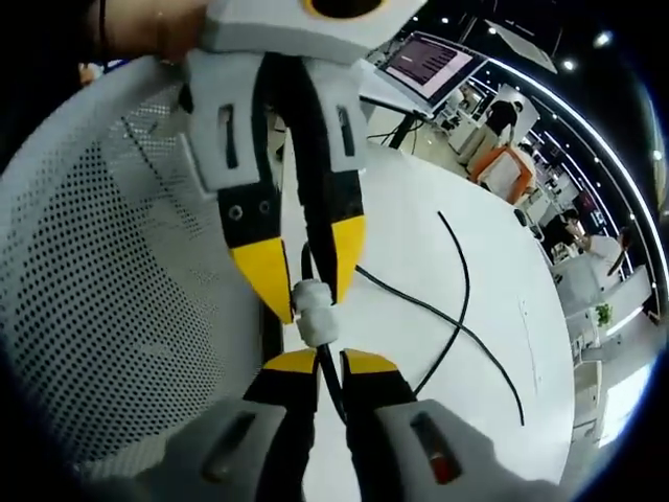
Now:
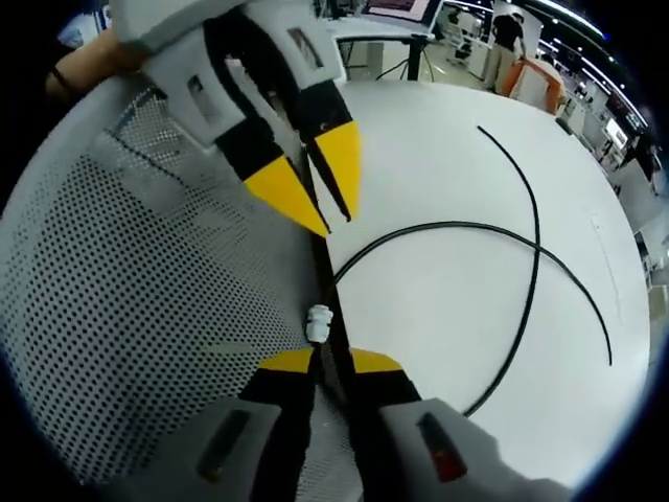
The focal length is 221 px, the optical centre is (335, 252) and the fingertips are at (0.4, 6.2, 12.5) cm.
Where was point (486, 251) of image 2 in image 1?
[410, 321]
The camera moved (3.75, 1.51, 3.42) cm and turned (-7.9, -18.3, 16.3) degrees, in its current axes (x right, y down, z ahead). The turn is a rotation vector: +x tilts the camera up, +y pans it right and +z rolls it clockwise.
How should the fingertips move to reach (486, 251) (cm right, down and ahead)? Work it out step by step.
In image 1: (410, 321)
Lens distortion: too large to triangulate
Depth ≈ 20.7 cm
Right of the camera ≈ 17.1 cm
Down from the camera ≈ -0.2 cm
Offset = (right, down, depth) − fingertips = (17.1, -0.2, 20.7) − (0.4, 6.2, 12.5) = (16.7, -6.4, 8.2) cm
Between the fingers? no
